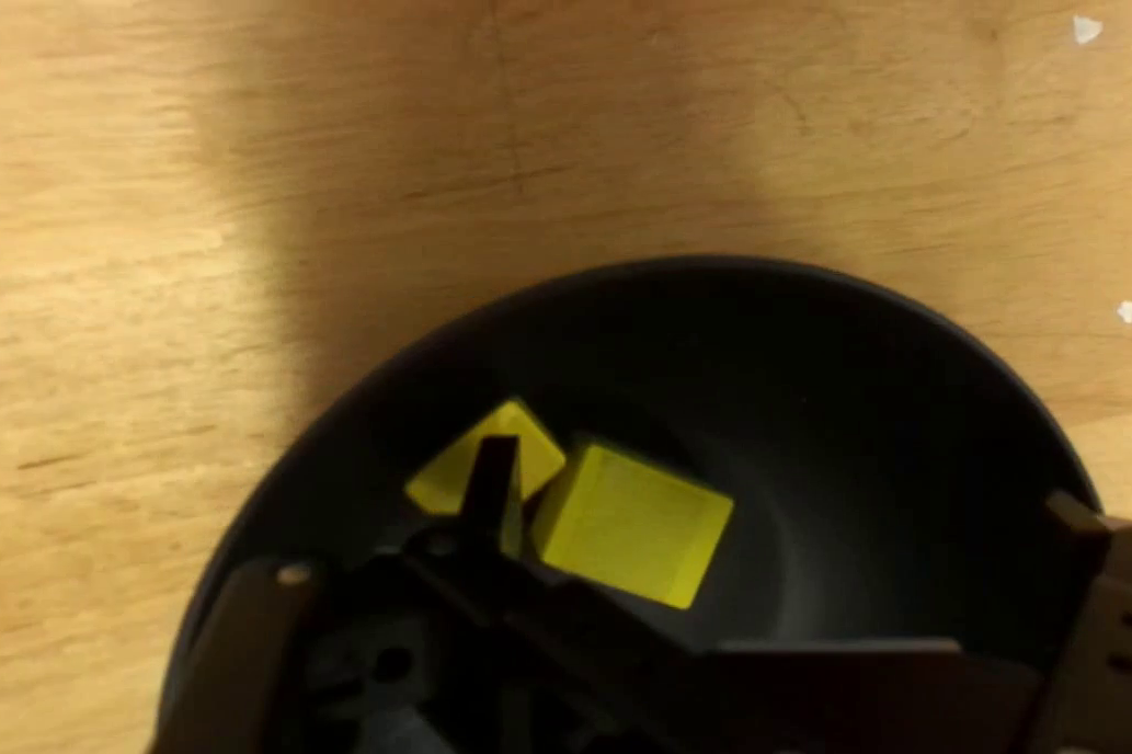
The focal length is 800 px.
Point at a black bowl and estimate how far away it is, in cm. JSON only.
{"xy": [769, 374], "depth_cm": 17.6}
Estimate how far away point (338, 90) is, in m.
0.166
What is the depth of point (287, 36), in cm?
16.2
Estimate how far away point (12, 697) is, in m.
0.178
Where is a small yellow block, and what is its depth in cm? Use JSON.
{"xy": [628, 524], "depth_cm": 17.7}
